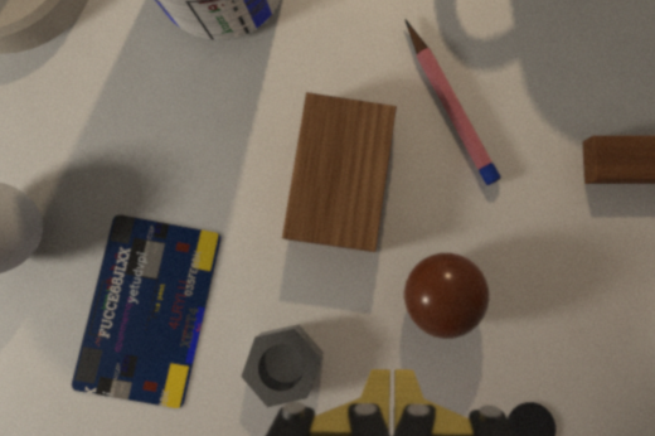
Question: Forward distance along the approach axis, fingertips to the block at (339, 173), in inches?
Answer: 4.7 inches.

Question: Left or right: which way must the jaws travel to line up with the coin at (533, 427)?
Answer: Right.

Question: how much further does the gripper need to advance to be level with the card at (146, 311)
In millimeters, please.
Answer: 117 millimeters.

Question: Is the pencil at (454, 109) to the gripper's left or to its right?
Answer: Right.

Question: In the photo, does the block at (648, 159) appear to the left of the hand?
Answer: Nope.

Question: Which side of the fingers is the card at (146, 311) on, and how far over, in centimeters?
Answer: Left by 12.1 centimeters.

